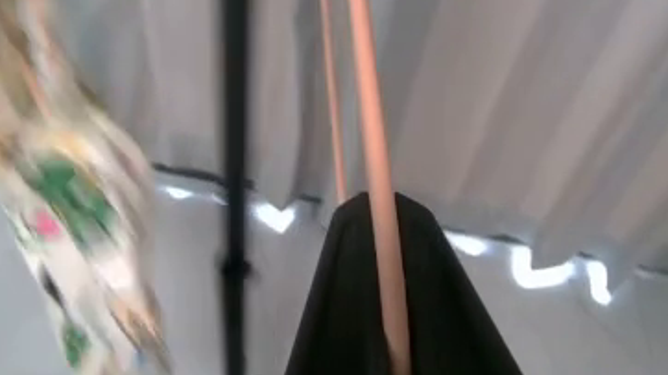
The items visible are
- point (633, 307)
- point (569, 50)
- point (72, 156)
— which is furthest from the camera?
point (633, 307)

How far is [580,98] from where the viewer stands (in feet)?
3.68

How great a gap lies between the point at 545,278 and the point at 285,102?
2.436ft

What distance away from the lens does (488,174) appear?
4.282 ft

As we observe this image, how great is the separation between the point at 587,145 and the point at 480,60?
292 mm

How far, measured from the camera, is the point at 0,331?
116.7 centimetres

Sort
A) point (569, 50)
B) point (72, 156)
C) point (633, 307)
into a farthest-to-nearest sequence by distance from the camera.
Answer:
point (633, 307), point (569, 50), point (72, 156)

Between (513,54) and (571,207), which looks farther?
(571,207)

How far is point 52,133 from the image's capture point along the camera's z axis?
260 mm

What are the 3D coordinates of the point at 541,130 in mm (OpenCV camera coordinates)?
(411, -111, 1194)

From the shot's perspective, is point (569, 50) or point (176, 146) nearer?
point (569, 50)

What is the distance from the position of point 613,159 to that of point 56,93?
1.16m

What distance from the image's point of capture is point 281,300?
50.92 inches

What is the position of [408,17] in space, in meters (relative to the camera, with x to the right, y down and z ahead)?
(0.127, -0.285, 1.034)

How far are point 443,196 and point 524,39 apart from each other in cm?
44.1

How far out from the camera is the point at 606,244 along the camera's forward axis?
54.69 inches

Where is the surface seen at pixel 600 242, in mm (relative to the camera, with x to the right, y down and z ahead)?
(622, 131, 1388)

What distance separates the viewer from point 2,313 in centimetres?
119.3

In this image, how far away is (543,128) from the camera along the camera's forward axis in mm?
1189

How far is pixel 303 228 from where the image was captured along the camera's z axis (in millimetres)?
1420

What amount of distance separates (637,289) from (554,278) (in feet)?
0.69

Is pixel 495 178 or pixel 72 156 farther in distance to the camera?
pixel 495 178

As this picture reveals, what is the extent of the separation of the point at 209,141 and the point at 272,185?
0.586 ft
